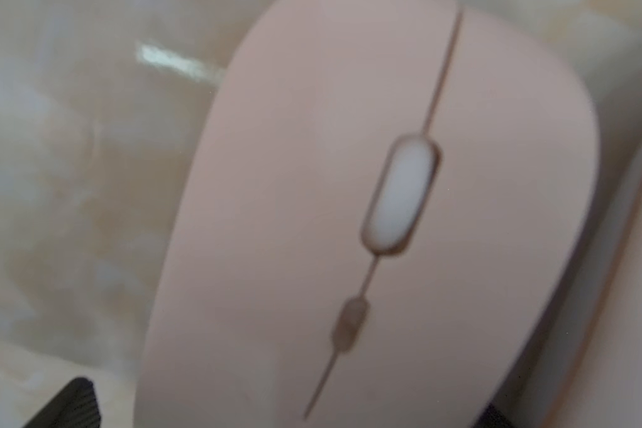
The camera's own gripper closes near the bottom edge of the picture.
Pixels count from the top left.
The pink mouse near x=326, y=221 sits 0.058 meters from the gripper's fingertips.
